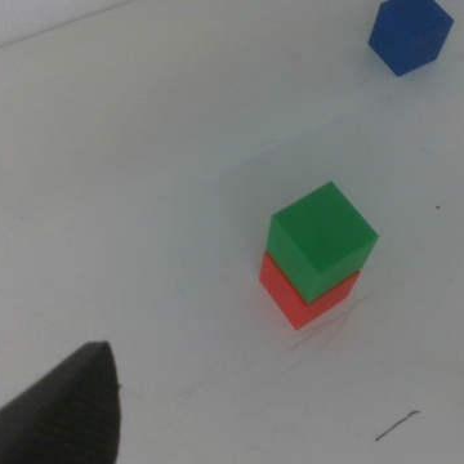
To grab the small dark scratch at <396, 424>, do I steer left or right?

right

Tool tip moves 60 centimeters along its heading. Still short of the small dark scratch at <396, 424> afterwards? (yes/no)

no

